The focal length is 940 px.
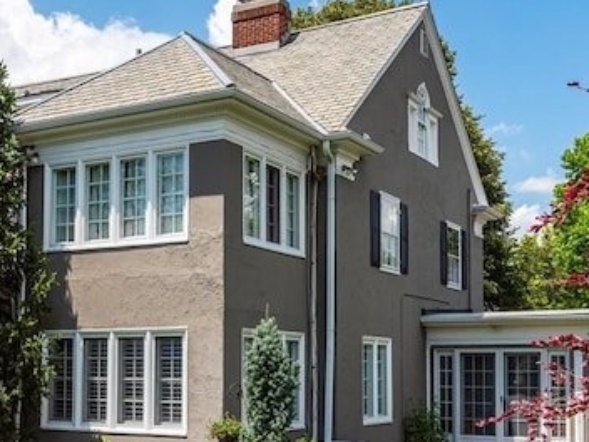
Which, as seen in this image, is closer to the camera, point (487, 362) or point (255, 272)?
point (255, 272)

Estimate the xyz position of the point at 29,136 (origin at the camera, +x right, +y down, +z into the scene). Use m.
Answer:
(-3.89, -1.25, 13.54)

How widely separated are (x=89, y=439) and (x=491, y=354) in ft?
26.9

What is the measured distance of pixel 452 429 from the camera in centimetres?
1782

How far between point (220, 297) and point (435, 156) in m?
8.45

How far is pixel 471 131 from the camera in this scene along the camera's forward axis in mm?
31270

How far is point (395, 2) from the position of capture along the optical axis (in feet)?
102

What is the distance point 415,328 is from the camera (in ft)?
57.9

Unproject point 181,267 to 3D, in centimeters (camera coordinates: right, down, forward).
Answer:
(-151, 61, 1244)

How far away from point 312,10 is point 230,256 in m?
21.2

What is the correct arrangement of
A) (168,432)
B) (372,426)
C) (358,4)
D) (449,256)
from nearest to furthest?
1. (168,432)
2. (372,426)
3. (449,256)
4. (358,4)

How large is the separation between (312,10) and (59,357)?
21.3 meters

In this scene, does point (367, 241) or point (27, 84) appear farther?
point (27, 84)

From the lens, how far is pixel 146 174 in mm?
12884

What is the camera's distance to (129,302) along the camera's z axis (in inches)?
502

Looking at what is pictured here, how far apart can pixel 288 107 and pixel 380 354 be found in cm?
453

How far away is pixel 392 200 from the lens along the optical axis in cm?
1691

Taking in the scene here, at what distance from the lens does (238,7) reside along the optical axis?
19.1 meters

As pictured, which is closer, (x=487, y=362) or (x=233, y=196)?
(x=233, y=196)

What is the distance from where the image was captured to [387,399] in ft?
53.1

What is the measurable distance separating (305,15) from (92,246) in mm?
20175

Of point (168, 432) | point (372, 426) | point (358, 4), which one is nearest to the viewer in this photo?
point (168, 432)

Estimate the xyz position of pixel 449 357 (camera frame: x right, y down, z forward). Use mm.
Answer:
(2933, 2604, 18131)
